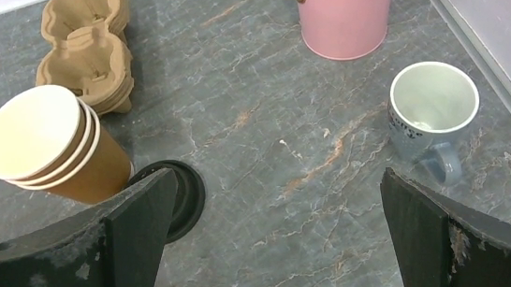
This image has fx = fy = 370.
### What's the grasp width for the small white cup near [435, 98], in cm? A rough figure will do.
6 centimetres

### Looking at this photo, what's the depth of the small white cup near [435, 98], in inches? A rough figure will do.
13 inches

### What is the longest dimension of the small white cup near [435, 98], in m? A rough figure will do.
0.09 metres

